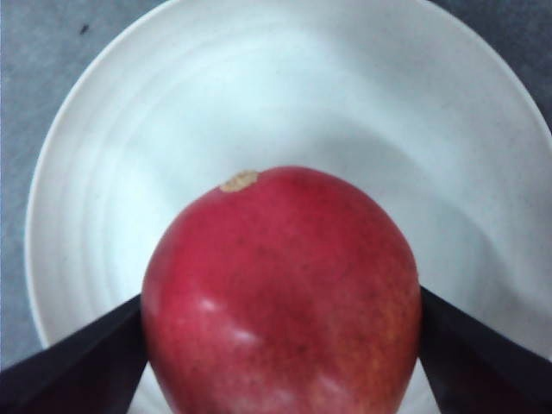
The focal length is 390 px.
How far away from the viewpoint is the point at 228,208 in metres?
0.10

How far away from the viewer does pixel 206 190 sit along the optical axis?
0.560 ft

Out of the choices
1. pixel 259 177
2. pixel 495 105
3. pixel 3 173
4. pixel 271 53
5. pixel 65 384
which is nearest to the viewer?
pixel 65 384

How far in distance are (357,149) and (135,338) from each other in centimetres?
10.8

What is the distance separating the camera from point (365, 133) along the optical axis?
0.528 ft

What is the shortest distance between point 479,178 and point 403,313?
0.285 feet

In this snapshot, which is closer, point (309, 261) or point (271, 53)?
point (309, 261)

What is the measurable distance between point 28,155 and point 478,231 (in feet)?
0.66

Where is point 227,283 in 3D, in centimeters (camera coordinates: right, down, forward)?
(-1.2, 1.7, 8.4)

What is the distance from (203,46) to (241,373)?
13.2cm

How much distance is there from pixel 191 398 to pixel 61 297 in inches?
4.52

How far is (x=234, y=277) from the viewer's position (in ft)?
0.28

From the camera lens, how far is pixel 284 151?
166 mm

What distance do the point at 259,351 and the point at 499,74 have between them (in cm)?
12.5

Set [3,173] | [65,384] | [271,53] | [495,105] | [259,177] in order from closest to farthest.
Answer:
[65,384] < [259,177] < [495,105] < [271,53] < [3,173]

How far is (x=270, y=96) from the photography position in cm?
16.6

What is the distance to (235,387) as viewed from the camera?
7.9 centimetres

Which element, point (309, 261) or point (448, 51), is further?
point (448, 51)

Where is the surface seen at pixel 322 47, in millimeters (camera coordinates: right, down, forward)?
(16, -65, 160)

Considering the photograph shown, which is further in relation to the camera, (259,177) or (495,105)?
(495,105)

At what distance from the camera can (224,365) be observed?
0.08 metres

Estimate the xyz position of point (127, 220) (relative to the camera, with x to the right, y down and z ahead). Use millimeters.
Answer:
(-70, 6, 175)

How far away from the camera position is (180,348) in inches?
3.33
